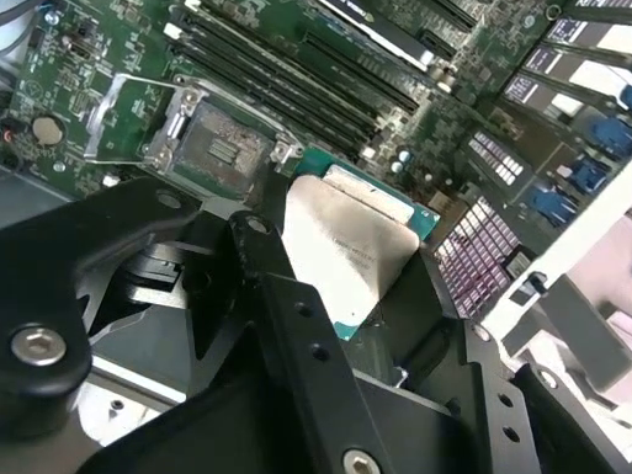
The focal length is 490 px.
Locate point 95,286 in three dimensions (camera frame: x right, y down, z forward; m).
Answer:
(-0.040, 0.009, 0.087)

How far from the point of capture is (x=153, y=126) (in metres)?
0.352

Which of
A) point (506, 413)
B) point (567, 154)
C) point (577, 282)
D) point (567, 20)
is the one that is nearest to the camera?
point (506, 413)

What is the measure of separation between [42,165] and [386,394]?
360 mm

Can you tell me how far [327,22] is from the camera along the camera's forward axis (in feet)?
1.062

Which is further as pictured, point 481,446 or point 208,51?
point 208,51

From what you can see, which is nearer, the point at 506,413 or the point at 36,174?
the point at 506,413

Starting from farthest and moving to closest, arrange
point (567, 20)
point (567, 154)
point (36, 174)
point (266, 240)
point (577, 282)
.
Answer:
point (577, 282)
point (36, 174)
point (567, 20)
point (567, 154)
point (266, 240)

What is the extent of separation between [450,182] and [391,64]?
94 mm

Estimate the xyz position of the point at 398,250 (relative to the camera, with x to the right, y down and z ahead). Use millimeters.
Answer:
(26, 4, 152)

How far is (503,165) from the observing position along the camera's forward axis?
289 mm

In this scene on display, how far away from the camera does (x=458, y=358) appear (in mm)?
112

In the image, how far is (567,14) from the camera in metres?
0.316

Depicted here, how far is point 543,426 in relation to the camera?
10.6 cm

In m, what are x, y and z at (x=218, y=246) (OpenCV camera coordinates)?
(-0.023, 0.002, 0.114)

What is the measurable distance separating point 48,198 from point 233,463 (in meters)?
0.353

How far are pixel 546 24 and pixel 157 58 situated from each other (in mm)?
260

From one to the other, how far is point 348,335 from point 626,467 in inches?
3.46

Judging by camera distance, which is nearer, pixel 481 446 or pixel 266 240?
pixel 481 446

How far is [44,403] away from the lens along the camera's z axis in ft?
0.190

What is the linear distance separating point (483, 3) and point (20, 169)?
1.134 ft

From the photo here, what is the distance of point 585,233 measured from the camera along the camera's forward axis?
0.222 meters

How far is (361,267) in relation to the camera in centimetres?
15.4
